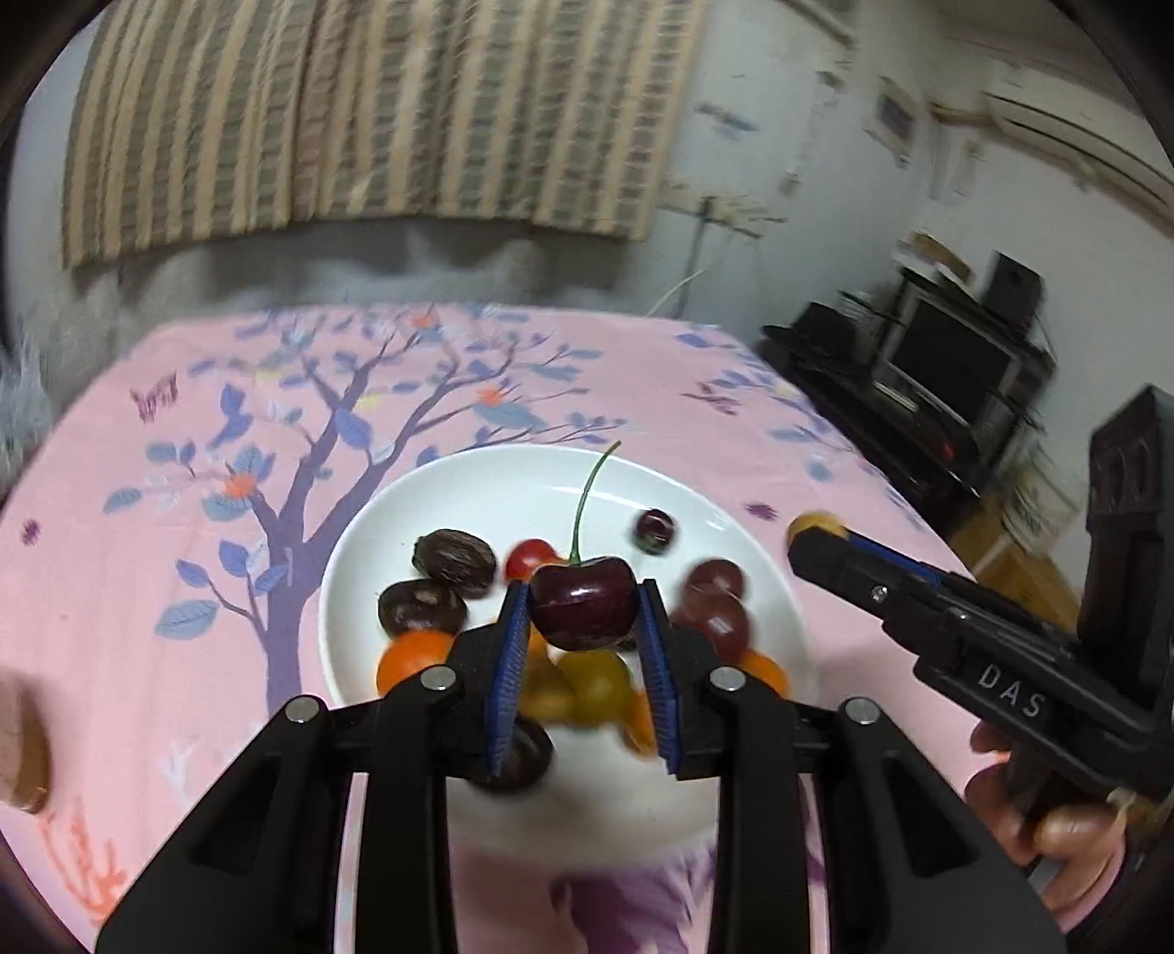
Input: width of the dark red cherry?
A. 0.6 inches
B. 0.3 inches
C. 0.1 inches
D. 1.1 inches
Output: D
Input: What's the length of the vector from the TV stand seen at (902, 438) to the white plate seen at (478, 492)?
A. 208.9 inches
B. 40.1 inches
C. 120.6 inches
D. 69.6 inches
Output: B
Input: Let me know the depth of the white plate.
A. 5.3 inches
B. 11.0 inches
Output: B
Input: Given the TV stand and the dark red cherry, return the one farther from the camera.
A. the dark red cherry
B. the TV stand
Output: B
